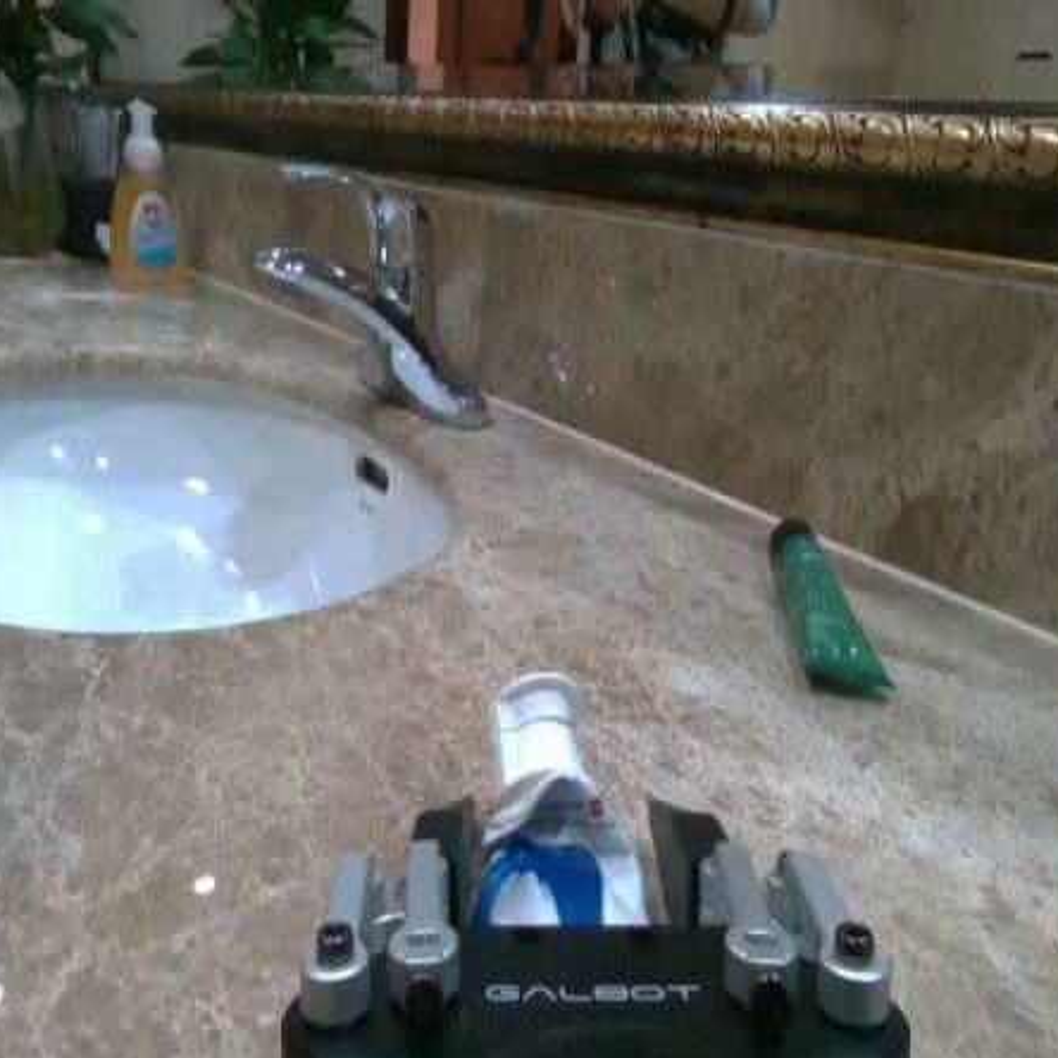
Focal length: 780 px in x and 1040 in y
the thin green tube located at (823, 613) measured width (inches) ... 1.2
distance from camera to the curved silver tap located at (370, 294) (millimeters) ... 565
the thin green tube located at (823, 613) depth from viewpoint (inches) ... 13.2
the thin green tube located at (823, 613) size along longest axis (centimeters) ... 8.9
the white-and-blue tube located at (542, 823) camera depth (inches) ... 7.7
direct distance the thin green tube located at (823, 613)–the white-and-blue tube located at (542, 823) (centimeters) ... 19.0
